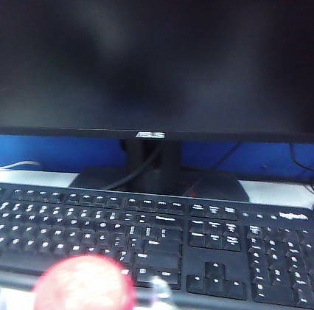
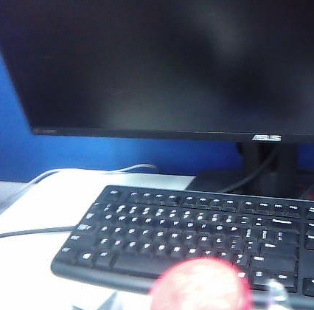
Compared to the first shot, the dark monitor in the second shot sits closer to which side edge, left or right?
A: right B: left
A

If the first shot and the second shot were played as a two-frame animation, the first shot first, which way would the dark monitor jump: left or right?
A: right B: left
A

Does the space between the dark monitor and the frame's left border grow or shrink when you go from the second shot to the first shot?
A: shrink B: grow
A

